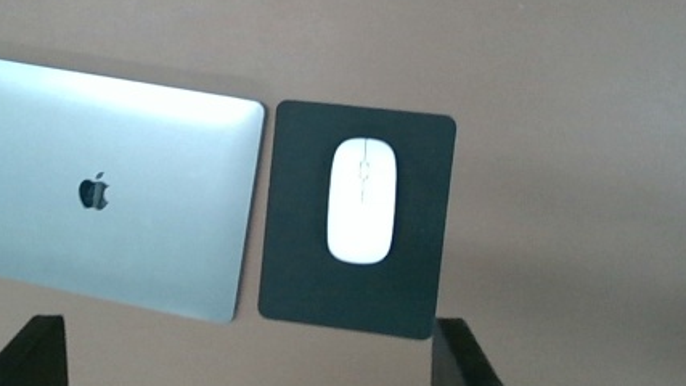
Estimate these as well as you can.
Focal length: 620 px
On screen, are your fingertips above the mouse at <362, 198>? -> No.
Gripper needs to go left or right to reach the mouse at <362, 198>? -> Right.
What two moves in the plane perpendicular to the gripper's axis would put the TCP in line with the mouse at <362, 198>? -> Right by 0.075 m and down by 0.046 m.
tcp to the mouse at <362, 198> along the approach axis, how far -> 0.385 m.
